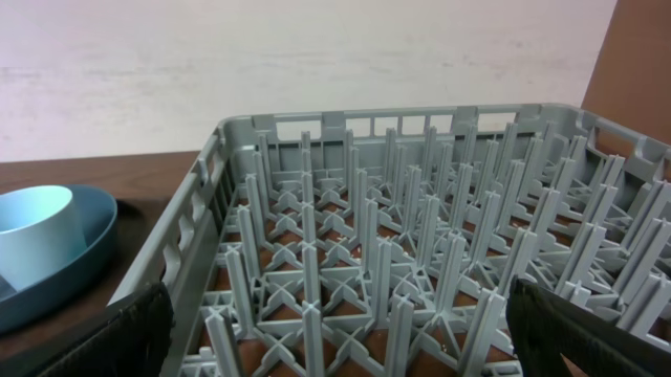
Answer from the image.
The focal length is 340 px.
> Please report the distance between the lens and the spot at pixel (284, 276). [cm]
approx. 30.8 cm
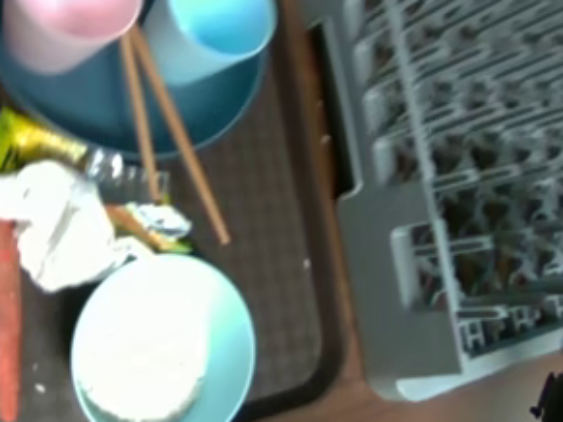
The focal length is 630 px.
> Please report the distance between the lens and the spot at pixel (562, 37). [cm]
approx. 70.3 cm
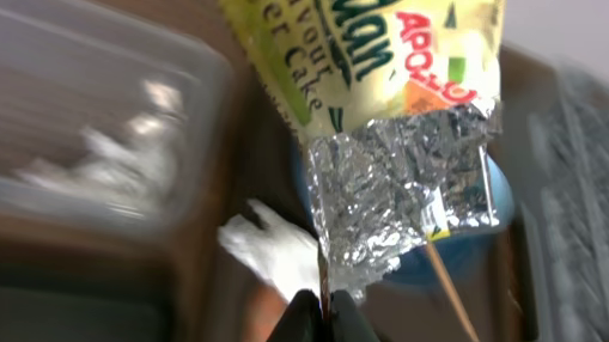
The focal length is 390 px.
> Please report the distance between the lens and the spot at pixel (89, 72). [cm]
approx. 34.1 cm
